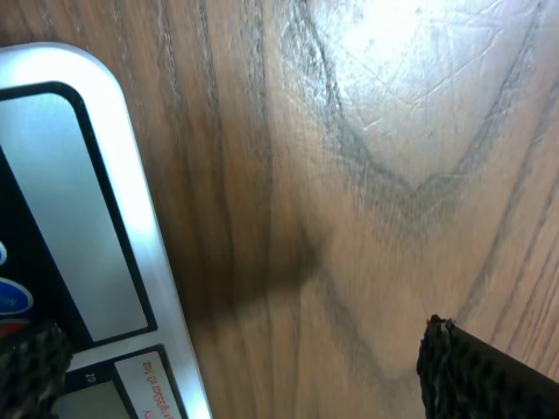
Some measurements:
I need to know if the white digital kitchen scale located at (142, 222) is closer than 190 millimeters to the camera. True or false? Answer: True.
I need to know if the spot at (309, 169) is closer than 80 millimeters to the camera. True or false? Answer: False.
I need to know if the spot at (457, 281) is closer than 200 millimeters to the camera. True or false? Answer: True.
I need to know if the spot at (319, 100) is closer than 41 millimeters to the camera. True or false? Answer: False.
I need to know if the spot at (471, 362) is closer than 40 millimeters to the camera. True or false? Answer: False.
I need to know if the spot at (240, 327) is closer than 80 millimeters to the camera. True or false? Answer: False.
